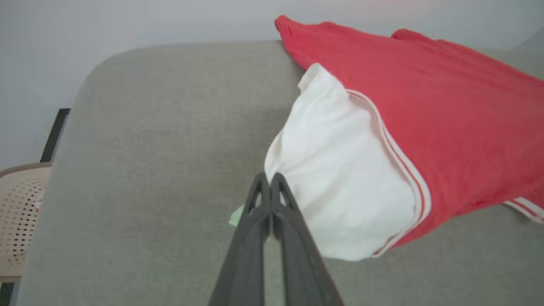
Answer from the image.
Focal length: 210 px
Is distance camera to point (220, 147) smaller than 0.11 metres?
No
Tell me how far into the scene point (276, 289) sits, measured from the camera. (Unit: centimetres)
About 18.4 centimetres
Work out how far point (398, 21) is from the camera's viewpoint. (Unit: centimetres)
About 42.7 centimetres
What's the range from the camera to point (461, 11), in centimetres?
About 40.6 centimetres
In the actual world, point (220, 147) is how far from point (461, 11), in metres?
About 0.551 metres
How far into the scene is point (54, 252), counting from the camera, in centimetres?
About 19.5 centimetres
